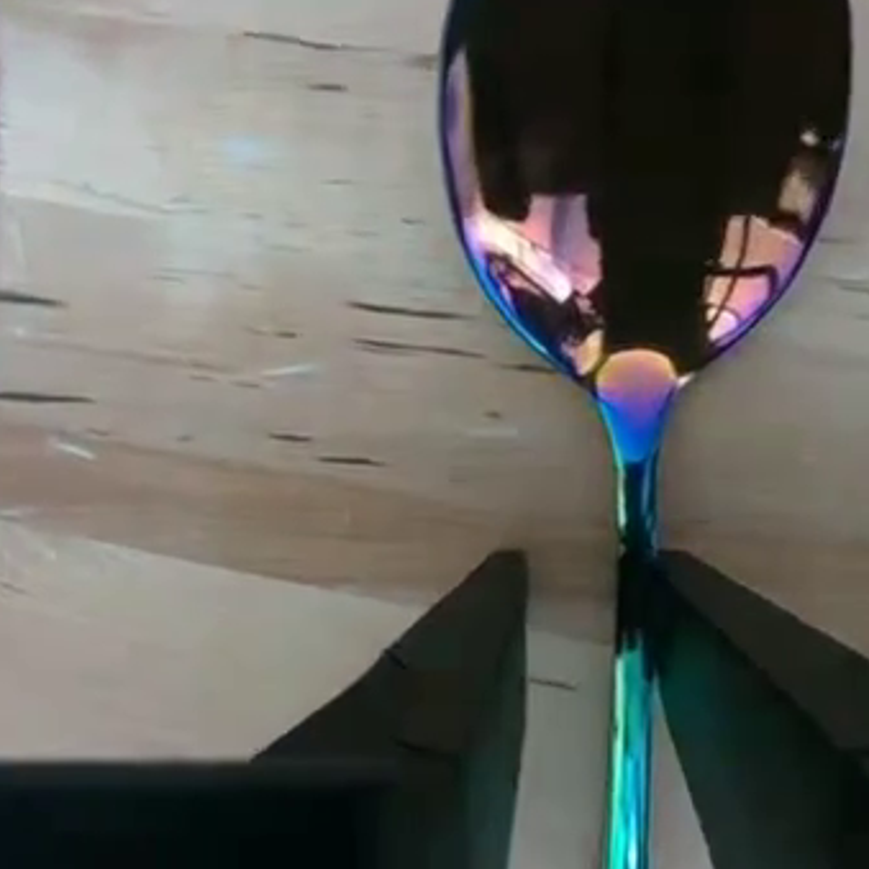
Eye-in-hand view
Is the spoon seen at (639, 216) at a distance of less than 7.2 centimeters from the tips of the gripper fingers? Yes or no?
Yes
